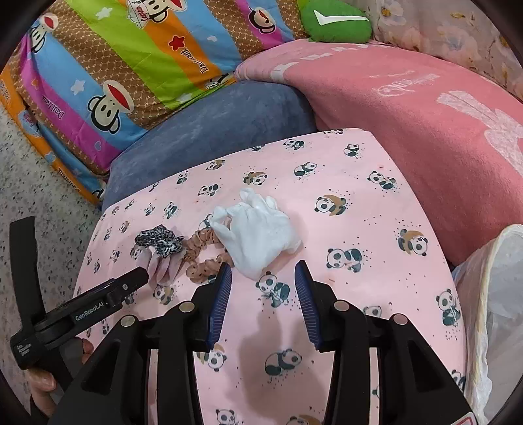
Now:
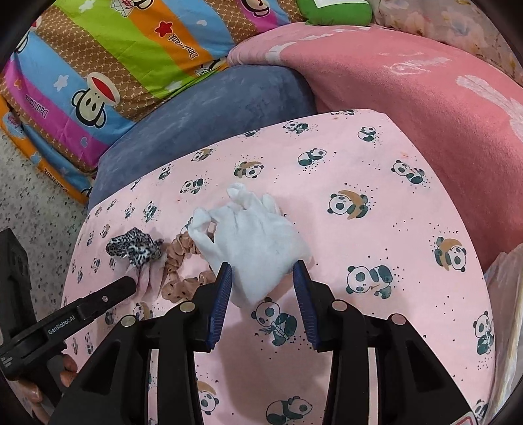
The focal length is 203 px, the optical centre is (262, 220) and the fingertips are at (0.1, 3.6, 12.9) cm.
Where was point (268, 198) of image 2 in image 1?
[270, 199]
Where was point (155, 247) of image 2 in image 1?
[178, 242]
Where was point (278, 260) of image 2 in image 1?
[277, 243]
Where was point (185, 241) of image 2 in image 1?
[202, 235]
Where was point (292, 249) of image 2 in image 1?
[287, 236]
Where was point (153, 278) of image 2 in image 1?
[172, 267]
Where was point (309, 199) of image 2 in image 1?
[301, 201]
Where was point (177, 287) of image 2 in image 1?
[200, 266]
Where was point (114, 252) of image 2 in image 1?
[141, 242]
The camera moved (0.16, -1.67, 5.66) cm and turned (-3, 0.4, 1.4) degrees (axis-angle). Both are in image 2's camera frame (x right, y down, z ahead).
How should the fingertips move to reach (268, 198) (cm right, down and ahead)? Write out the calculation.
Same point in image 1: (270, 199)
Lens distortion: small
Corrected for the turn = (270, 199) rotated by (3, -0.4, -1.4) degrees = (268, 188)
Parallax in y = 188 - 198 = -10 px
Pixels from centre = 188 - 220 = -32 px
Depth = (focal length × move down - pixels from centre × move ahead) / parallax = (203 × (-1.67) - (-32) × 5.66) / (-10) = (-339.01 - (-181.12)) / (-10) = -157.89 / (-10) = 15.8 cm
Right of the camera = (x - centre x) × depth / focal length = (268 - 262) × 15.8 / 203 = 0.5 cm
Down from the camera = (y - centre y) × depth / focal length = (198 - 220) × 15.8 / 203 = -1.7 cm
Offset = (right, down, depth) - fingertips = (0.5, -1.7, 15.8) - (0.1, 3.6, 12.9) = (0.4, -5.3, 2.9) cm
Is that point where the fingertips would close? no
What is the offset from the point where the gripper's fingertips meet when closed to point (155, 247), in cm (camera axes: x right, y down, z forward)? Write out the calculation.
Same point in image 1: (178, 242)
Lens distortion: too large to triangulate
Estimated depth ≈ 18.3 cm
Right of the camera ≈ -10.8 cm
Down from the camera ≈ 2.7 cm
Offset = (right, down, depth) - fingertips = (-10.8, 2.7, 18.3) - (0.1, 3.6, 12.9) = (-10.9, -0.9, 5.4) cm
Is that point where the fingertips would close? no
